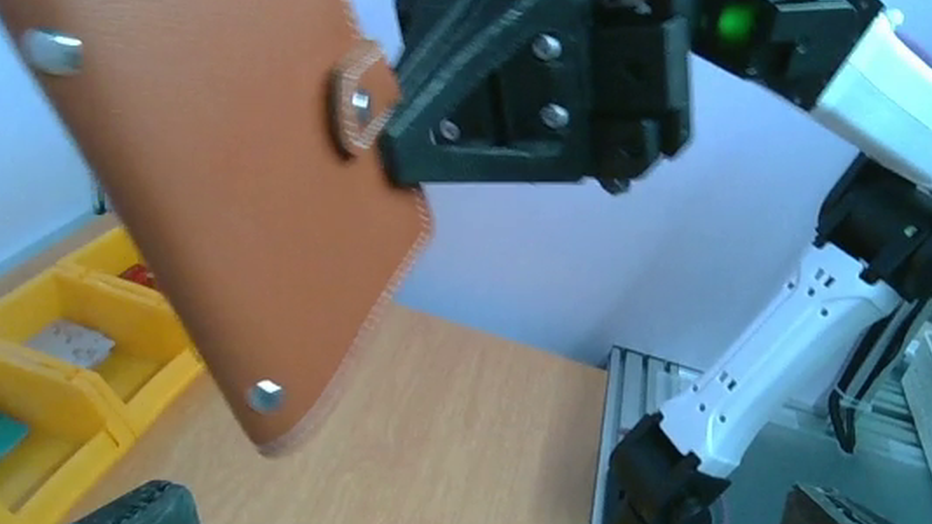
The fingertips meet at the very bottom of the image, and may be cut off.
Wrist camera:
Aiming the tool tip at the metal stud seen at column 53, row 49 without moving forward requires 2.4 in to the left and 2.4 in up.
Along the gripper's pointing direction, the metal stud seen at column 53, row 49 lies ahead of the fingertips by 1.0 in.
